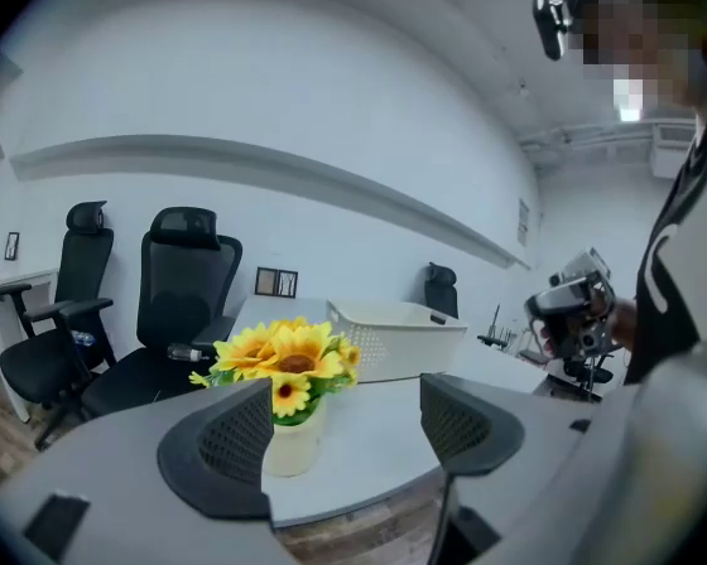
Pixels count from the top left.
Prompt: Looking at this photo, what's the depth of the spot at x=304, y=290? In mm, please.
Response: ~1098 millimetres

Prompt: Between the spot at x=397, y=365 and the spot at x=380, y=428, which is further from where the shot was taken?
Response: the spot at x=397, y=365

Prompt: How far does the spot at x=380, y=428 sit from the spot at x=443, y=172? In mm, please.
Response: ~1554 millimetres

Prompt: Give the depth of the spot at x=443, y=172 relative to the camera. In mm, please.
Response: ~1225 millimetres

Prompt: Tell me how far into the scene the spot at x=520, y=235 sits, measured from the camera. In mm, please.
Response: ~1902 millimetres

Prompt: What depth does the camera see the spot at x=438, y=163 at? In mm, please.
Response: ~1196 millimetres

